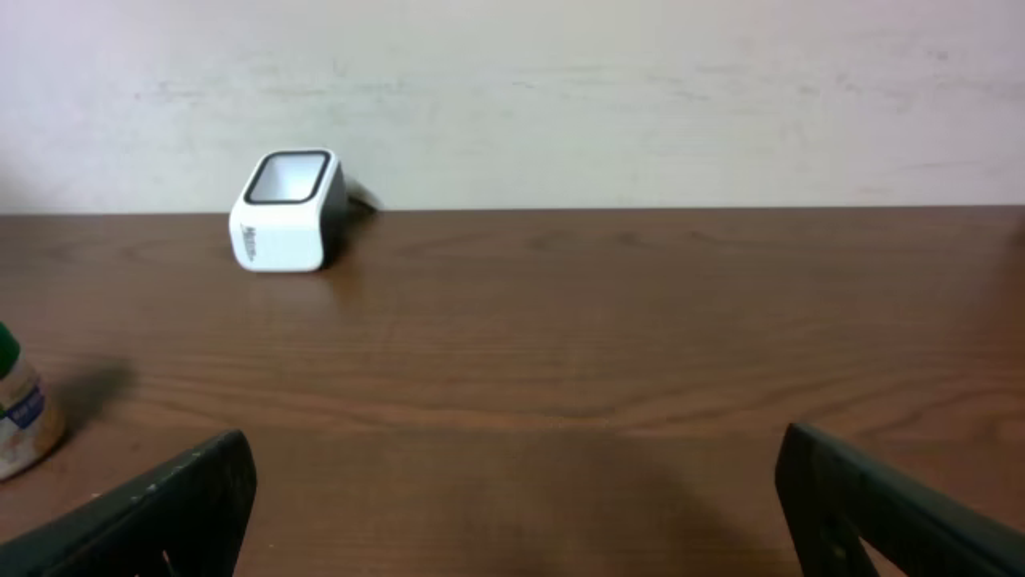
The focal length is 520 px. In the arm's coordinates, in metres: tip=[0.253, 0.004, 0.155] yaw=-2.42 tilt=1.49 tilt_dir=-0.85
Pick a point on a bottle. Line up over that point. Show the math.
Bottle: at (29, 414)
Going straight down, the gripper lands: below the picture
Offset right in the picture ~ -0.286 m
Offset up in the picture ~ 0.157 m
Picture right, in the arm's axes = (cos(yaw), sin(yaw)) = (cos(-2.42), sin(-2.42)) = (-0.751, -0.661)
Picture up, in the arm's axes = (-sin(yaw), cos(yaw)) = (0.661, -0.751)
Move = offset right * picture right + offset up * picture up = -0.286 * (-0.751, -0.661) + 0.157 * (0.661, -0.751) = (0.319, 0.071) m
Goal = tip + move = (0.253, 0.004) + (0.319, 0.071) = (0.572, 0.075) m
Length of the move = sqrt(0.319**2 + 0.071**2) = 0.327 m
Lined up before moving (within 0.02 m)? 0.327 >= 0.02, so no
